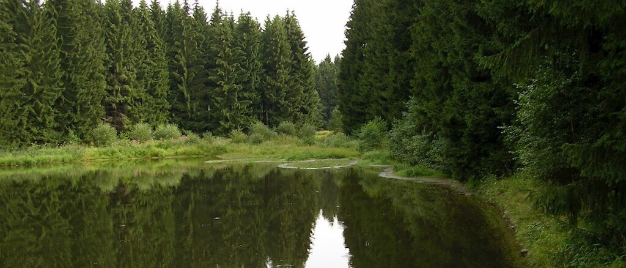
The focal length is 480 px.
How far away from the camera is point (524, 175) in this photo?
11477 millimetres

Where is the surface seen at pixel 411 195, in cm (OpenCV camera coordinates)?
(325, 202, 1587)

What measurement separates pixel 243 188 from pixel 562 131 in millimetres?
13562

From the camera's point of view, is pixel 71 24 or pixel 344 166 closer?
pixel 344 166

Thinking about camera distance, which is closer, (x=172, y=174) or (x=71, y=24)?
(x=172, y=174)

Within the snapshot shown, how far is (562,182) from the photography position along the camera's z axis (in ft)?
22.9

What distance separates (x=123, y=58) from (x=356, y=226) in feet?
138

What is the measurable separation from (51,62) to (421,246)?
39273 mm

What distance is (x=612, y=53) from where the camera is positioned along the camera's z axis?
518 cm

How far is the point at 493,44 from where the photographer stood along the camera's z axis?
11656 millimetres

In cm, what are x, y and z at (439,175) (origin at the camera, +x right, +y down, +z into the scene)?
(511, 167, 1955)

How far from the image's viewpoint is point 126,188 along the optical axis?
65.9 ft

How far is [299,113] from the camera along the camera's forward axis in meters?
55.4

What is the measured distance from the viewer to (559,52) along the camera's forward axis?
6.27 m

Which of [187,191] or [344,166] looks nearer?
[187,191]

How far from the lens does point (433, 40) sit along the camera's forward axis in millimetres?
17047

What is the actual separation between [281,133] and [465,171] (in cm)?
3304

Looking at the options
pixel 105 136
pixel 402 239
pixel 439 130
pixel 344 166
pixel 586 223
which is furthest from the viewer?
pixel 105 136

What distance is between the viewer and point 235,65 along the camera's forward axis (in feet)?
171

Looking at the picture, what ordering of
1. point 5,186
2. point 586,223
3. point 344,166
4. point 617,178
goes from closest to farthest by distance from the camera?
point 617,178 < point 586,223 < point 5,186 < point 344,166

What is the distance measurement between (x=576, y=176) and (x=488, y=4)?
2.91 meters

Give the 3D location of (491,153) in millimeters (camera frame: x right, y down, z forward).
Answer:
(5019, 558, 13547)

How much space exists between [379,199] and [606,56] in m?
10.3
